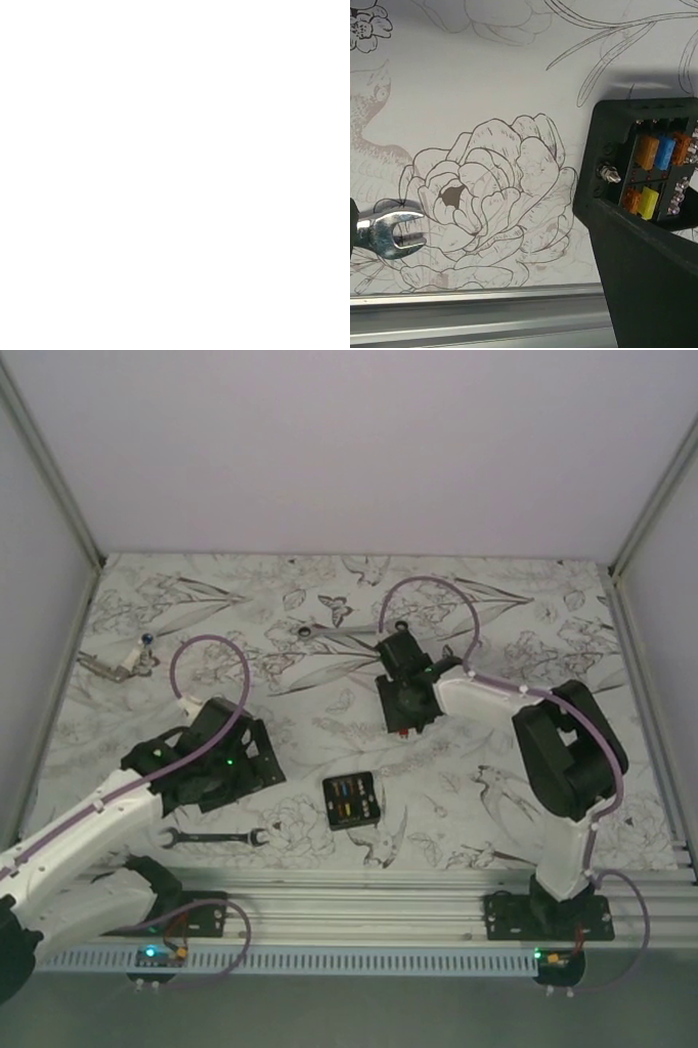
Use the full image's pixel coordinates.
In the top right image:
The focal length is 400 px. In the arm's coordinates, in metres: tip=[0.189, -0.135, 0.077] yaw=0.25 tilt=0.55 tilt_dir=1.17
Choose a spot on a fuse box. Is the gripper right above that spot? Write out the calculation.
Fuse box: at (655, 162)
Where the gripper would land: (416, 135)
Error right in the picture ≈ 0.139 m
Error up in the picture ≈ -0.026 m
Picture right, in the arm's axes = (cos(yaw), sin(yaw)) = (cos(0.25), sin(0.25)) = (0.969, 0.247)
Picture up, in the arm's axes = (-sin(yaw), cos(yaw)) = (-0.247, 0.969)
Move = error right × picture right + error up × picture up = 0.139 × (0.969, 0.247) + (-0.026) × (-0.247, 0.969) = (0.141, 0.009) m
Goal = tip + move = (0.189, -0.135) + (0.141, 0.009) = (0.330, -0.126) m
Distance to move = √(0.141² + 0.009²) = 0.141 m
Lined up (within 0.02 m)? 0.141 ≥ 0.02, so no
